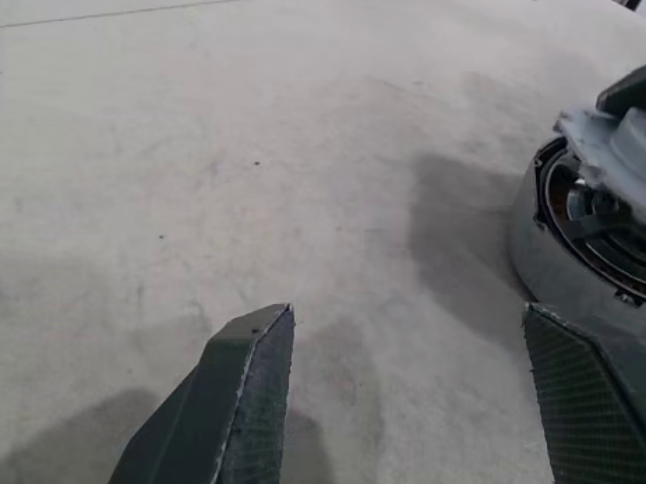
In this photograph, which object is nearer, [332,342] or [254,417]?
[254,417]

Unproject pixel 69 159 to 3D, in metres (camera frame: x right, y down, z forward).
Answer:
(-0.068, -0.022, 0.152)

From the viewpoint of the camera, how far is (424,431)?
0.115 m

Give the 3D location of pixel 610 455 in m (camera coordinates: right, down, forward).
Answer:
(0.037, 0.027, 0.066)

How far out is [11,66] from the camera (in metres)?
0.177

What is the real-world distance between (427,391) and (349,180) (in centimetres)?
7.7

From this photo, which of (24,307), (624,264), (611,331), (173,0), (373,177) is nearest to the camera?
(611,331)

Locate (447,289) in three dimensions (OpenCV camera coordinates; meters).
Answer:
(0.035, 0.013, 0.150)

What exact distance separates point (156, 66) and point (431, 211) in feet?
0.354

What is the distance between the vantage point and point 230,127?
181 mm

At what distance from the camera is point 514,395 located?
0.418 feet

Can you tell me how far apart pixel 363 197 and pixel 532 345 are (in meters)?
0.076

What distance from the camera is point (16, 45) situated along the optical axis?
0.186 metres

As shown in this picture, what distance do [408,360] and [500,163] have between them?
109mm

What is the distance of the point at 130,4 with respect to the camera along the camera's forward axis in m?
0.225

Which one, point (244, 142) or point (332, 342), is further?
point (244, 142)

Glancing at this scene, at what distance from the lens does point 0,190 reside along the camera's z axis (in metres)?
0.138

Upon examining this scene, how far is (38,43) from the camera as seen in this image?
0.621ft

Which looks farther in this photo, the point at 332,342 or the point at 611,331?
the point at 332,342

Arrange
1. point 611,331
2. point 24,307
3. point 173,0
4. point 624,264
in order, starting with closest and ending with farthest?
1. point 611,331
2. point 24,307
3. point 624,264
4. point 173,0

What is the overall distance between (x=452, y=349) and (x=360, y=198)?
5.8 centimetres

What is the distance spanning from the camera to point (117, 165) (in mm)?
155
